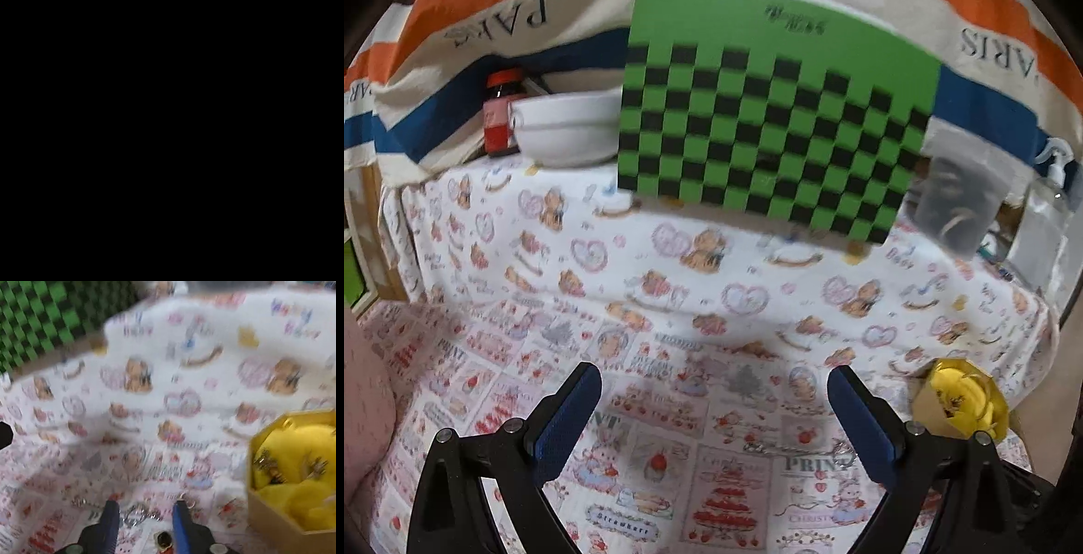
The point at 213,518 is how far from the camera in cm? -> 16.1 cm.
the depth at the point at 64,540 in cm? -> 17.1 cm.
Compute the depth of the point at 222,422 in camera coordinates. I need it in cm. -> 21.5 cm.
